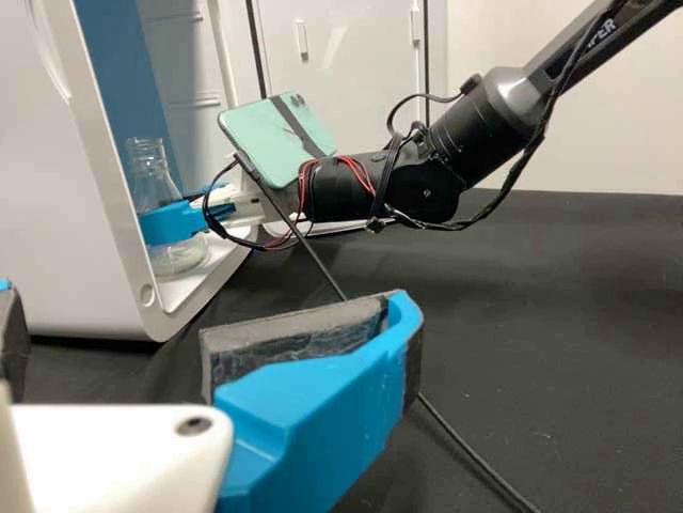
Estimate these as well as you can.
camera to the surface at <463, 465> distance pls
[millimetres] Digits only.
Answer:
290
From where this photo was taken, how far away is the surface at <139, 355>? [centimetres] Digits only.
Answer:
42.7
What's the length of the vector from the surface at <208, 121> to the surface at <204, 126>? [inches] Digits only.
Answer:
0.3
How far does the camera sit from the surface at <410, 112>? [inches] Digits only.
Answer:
24.4
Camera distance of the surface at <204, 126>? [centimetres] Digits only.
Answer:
57.2
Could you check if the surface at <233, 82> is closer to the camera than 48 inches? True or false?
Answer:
true
